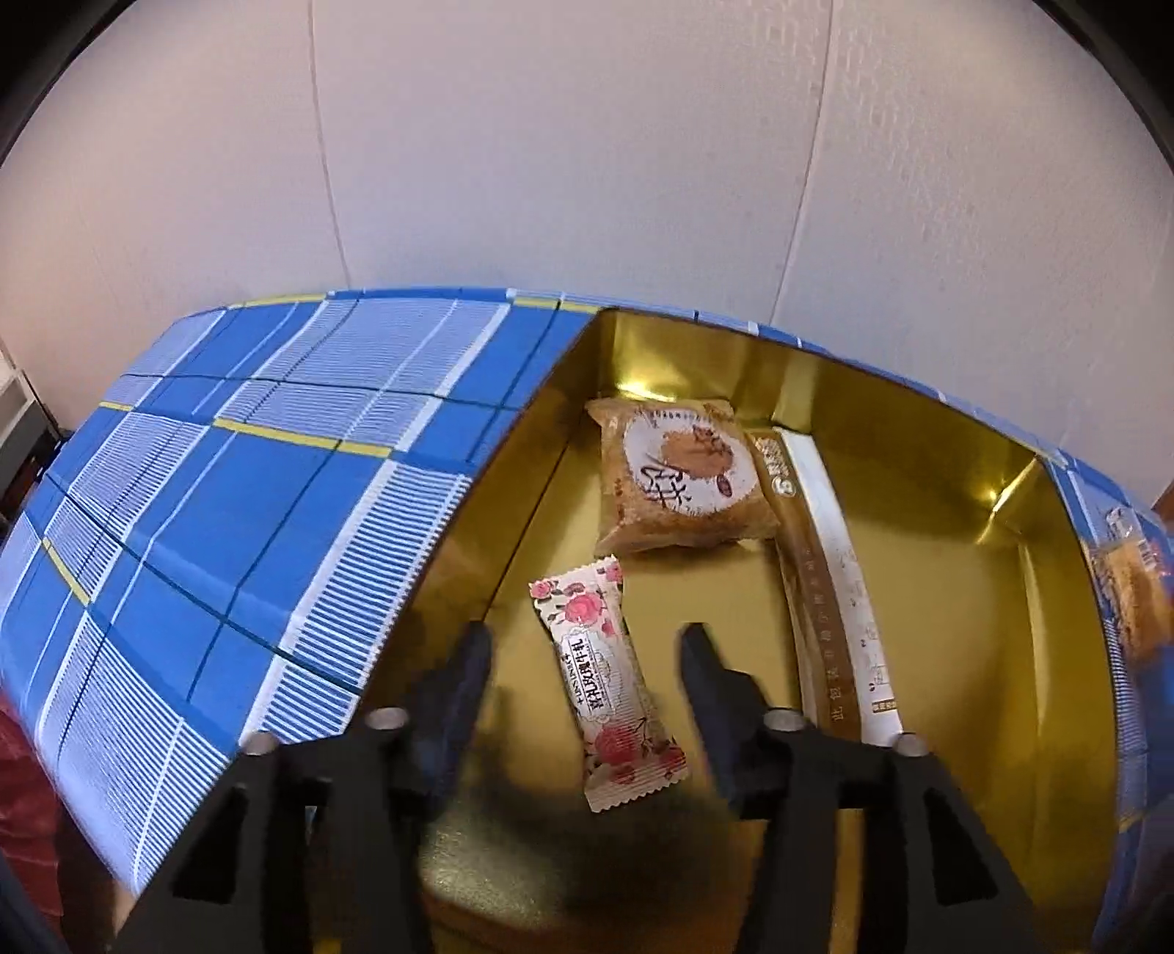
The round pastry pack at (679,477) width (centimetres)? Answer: 6.3
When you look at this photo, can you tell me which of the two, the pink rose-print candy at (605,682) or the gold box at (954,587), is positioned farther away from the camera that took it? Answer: gold box
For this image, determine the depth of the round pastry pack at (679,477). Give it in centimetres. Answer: 16.7
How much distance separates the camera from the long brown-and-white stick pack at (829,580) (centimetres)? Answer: 15.6
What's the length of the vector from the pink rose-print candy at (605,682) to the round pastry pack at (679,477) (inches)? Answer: 3.2
